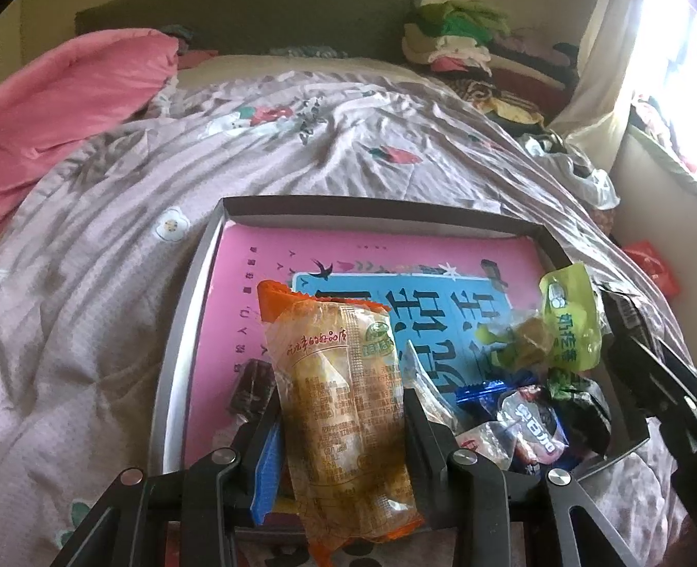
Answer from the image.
> Is the spot at pixel x=494, y=473 less than 0.05 m out from the lens?
nope
> Between the spot at pixel x=324, y=408 and the spot at pixel x=416, y=386, what's the distance? (Unit: m)
0.062 m
> Distance from camera to the spot at pixel x=416, y=386: does it exceed 0.3 m?
nope
> If you measured from the camera, would the spot at pixel x=532, y=123 or the spot at pixel x=324, y=408 be closer?
the spot at pixel x=324, y=408
> Range to the spot at pixel x=454, y=384? (Unit: m)
0.178 m
